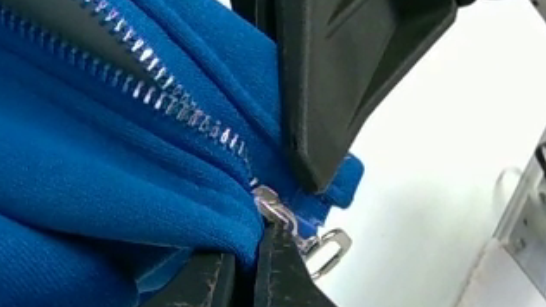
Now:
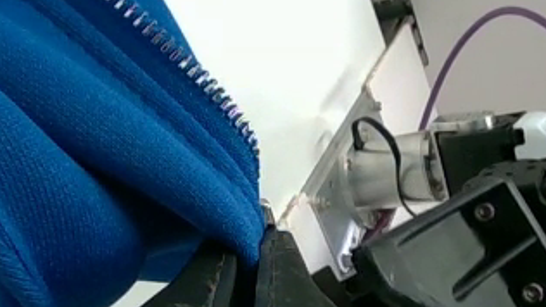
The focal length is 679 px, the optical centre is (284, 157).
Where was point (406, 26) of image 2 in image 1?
out of view
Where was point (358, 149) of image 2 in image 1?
out of view
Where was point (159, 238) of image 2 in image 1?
moved
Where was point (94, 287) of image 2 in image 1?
moved
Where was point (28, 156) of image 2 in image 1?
moved
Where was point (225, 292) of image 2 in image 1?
on the gripper
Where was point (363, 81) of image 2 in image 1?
out of view
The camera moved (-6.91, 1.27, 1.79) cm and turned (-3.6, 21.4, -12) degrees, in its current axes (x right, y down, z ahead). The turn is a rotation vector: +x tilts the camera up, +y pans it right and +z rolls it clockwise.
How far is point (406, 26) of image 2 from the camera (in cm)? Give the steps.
In image 1: out of view, so can't triangulate
Estimated depth ≈ 84.3 cm
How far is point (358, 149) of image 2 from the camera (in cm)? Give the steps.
In image 1: out of view, so can't triangulate
Estimated depth ≈ 62.4 cm
